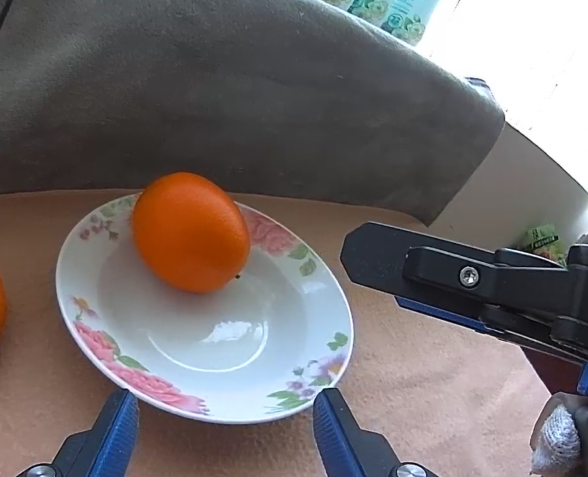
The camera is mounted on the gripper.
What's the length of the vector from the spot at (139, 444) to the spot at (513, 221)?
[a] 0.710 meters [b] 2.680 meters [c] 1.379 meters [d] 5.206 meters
a
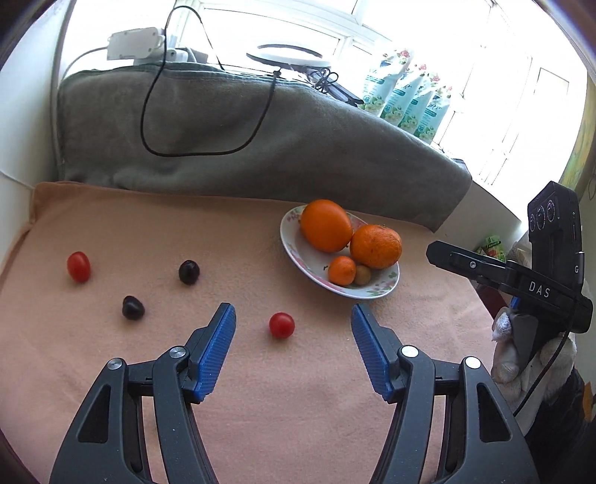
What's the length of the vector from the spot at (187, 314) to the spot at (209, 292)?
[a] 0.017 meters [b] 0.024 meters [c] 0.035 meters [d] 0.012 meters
c
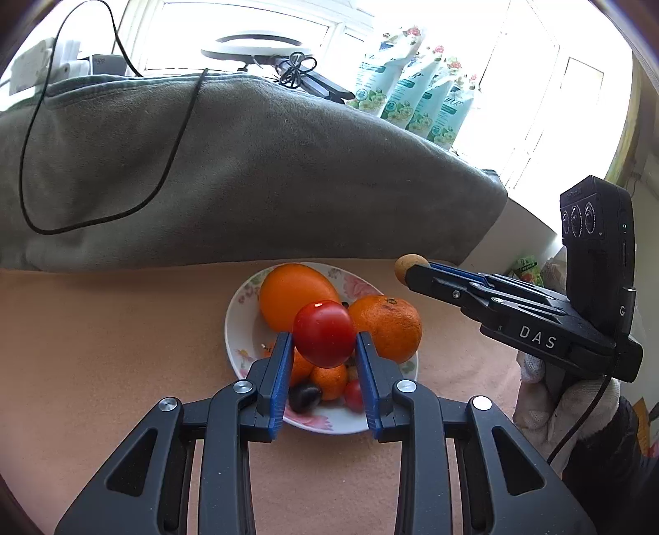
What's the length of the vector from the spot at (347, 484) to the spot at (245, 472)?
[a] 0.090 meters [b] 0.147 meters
b
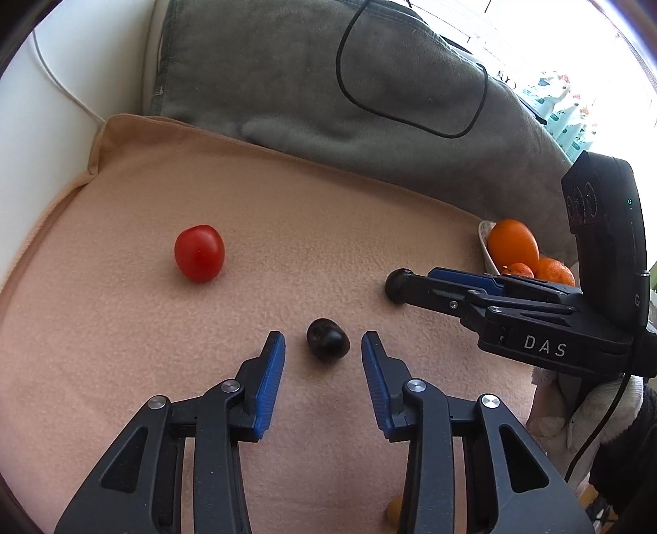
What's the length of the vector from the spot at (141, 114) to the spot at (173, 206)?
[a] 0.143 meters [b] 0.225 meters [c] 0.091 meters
a
